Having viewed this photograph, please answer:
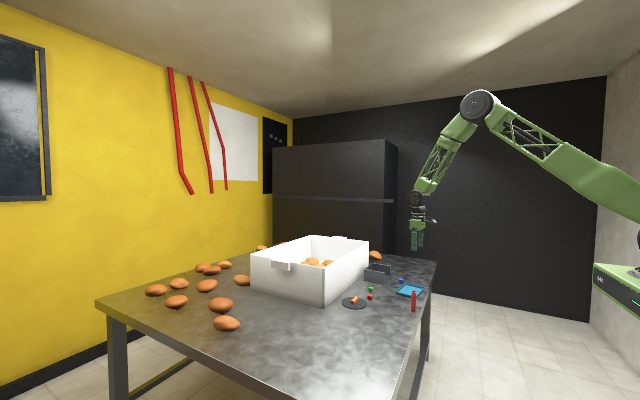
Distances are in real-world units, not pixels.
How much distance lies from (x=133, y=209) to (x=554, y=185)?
14.687 ft

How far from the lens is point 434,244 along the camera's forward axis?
357.4cm

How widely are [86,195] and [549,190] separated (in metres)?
4.645

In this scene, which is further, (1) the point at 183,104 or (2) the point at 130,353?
(1) the point at 183,104

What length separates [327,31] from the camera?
198.3 cm

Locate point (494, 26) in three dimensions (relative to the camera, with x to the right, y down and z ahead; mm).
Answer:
(1289, -1282, 1899)

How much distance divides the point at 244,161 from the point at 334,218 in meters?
1.511

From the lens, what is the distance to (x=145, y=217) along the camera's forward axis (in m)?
2.528

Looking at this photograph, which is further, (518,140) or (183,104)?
(518,140)

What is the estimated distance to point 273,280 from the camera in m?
1.484

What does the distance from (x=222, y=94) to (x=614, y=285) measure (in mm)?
3650

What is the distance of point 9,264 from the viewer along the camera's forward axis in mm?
1774

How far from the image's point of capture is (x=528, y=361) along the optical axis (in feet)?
7.264

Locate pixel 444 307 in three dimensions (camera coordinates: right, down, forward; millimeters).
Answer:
(1544, 1333, 3189)

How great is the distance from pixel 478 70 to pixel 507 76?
41.5 centimetres

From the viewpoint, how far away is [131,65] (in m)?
2.375

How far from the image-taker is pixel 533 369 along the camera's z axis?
6.946ft

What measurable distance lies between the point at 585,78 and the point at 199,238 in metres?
4.656

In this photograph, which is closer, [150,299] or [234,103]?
[150,299]

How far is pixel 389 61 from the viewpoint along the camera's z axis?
2.449m

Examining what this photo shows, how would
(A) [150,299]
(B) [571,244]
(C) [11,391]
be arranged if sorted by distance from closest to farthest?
1. (A) [150,299]
2. (C) [11,391]
3. (B) [571,244]

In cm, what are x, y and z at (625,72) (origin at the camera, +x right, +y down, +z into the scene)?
(283.1, -118.1, 238.3)

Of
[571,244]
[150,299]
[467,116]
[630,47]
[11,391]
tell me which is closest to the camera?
[467,116]
